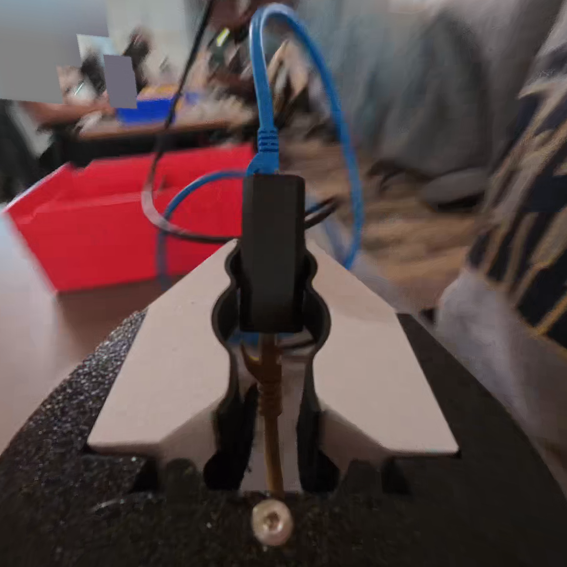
The distance from the camera to pixel x=195, y=128 is 1666mm.
Of pixel x=361, y=376 and pixel x=537, y=69, the one in front from the camera's view is pixel x=361, y=376.
In this image, pixel x=128, y=329 is behind pixel x=407, y=565 by roughly 40mm.
The z-distance from the camera to pixel x=269, y=296 is 109mm.
Measured in 3D, the distance from pixel x=537, y=69 to pixel x=116, y=277 is 442mm.
Pixel x=116, y=277 has a depth from the camera of 407mm.
